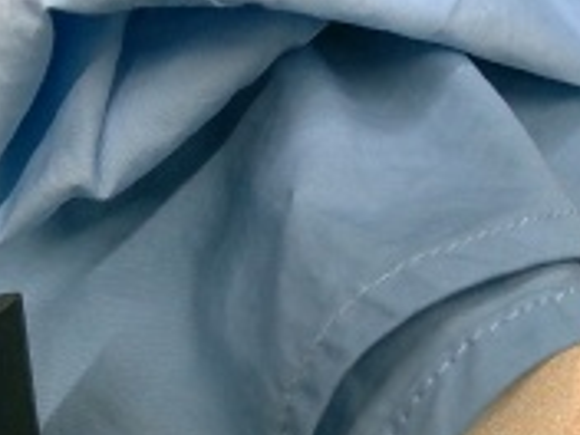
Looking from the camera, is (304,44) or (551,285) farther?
(304,44)

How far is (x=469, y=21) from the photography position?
0.091 metres

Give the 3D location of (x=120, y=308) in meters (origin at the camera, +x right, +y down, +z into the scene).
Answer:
(-0.024, 0.013, 0.103)

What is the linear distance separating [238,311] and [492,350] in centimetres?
3.8

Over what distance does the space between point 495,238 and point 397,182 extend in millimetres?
16

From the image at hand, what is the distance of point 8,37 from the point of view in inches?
2.99

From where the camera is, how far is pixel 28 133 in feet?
0.281

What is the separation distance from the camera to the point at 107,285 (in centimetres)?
10.4

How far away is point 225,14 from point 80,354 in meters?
0.050

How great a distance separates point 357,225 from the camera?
7.4cm

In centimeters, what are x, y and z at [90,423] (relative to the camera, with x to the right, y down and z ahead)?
(-2.7, 2.8, 9.5)

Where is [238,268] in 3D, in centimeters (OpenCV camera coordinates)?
(-0.6, 0.7, 9.1)

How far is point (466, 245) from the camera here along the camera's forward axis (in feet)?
0.216

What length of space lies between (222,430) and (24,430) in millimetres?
25

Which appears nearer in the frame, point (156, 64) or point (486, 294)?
point (486, 294)

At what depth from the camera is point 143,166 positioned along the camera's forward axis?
8.6cm

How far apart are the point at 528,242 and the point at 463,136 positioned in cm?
2.2

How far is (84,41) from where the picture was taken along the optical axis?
83mm

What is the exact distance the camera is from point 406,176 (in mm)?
80

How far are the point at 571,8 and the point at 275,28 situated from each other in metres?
0.043

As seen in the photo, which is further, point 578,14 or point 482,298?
point 578,14
